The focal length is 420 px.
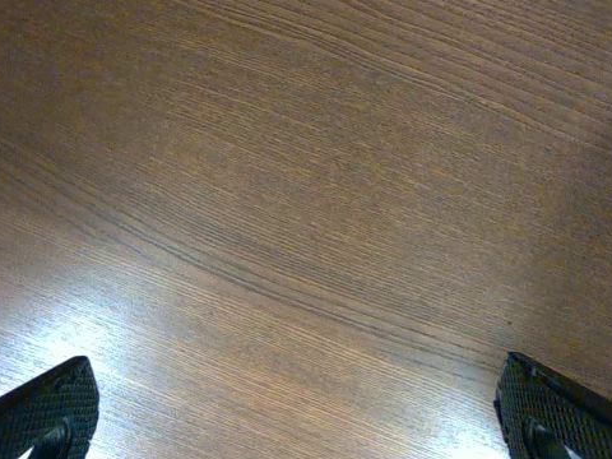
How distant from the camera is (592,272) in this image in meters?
0.26

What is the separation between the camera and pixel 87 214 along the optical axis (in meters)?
0.29

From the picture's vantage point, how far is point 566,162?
252 mm

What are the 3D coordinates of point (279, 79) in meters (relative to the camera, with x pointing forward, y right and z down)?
(0.262, -0.017, -0.095)

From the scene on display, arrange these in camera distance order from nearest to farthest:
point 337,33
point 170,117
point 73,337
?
point 337,33 → point 170,117 → point 73,337

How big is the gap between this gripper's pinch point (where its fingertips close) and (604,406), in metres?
0.06

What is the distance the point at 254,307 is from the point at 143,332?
3.49 inches

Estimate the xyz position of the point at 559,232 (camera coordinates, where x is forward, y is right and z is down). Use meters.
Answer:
(0.260, 0.159, 0.002)

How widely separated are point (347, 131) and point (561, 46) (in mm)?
133

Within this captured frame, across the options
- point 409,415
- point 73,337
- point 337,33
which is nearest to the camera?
point 337,33

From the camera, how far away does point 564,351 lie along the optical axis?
0.898 ft

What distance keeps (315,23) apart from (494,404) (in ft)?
0.92

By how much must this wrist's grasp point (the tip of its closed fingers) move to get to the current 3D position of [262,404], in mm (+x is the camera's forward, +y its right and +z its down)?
(212, -31, 97)

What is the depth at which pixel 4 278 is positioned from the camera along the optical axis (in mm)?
313

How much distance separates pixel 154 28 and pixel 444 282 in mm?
251

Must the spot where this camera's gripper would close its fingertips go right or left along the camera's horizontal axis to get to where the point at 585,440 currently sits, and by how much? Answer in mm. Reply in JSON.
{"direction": "right", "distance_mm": 48}

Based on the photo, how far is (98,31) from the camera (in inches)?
10.62

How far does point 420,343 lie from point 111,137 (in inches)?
10.04

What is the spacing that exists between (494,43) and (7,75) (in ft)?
1.05

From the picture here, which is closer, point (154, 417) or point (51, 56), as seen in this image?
point (51, 56)

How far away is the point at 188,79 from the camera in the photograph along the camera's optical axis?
0.883 feet

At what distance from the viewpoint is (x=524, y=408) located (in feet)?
0.28

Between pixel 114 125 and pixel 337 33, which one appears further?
pixel 114 125

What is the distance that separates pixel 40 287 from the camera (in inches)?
12.22

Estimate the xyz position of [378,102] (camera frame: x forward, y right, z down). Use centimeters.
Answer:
(25.8, 4.5, -7.9)

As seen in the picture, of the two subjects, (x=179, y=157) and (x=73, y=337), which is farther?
(x=73, y=337)

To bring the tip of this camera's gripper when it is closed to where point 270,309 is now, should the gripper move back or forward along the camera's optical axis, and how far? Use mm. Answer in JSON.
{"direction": "forward", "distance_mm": 197}
